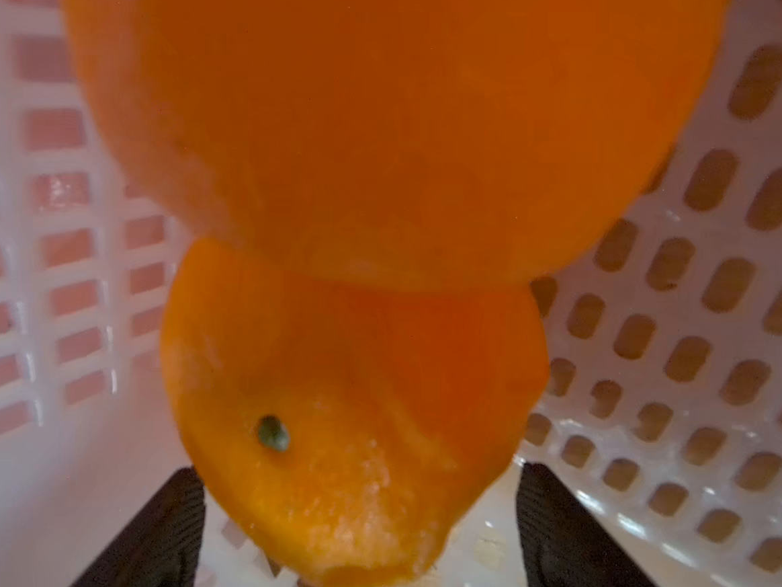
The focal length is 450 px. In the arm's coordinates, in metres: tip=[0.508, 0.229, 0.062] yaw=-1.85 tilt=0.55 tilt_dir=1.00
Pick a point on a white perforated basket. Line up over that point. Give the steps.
White perforated basket: pixel (777, 415)
Going straight down, the gripper lands at: (366, 491)
Gap right in the picture ≈ 0.069 m
Gap up in the picture ≈ 0.021 m
Picture right, in the arm's axes = (cos(yaw), sin(yaw)) = (cos(-1.85), sin(-1.85)) = (-0.276, -0.961)
Picture up, in the arm's axes = (-sin(yaw), cos(yaw)) = (0.961, -0.276)
Move = gap right · picture right + gap up · picture up = 0.069 · (-0.276, -0.961) + 0.021 · (0.961, -0.276) = (0.001, -0.072) m
Goal = tip + move = (0.508, 0.229) + (0.001, -0.072) = (0.509, 0.157) m
Length of the move = √(0.001² + (-0.072)²) = 0.072 m
Already lined up (within 0.02 m)? 0.072 ≥ 0.02, so no
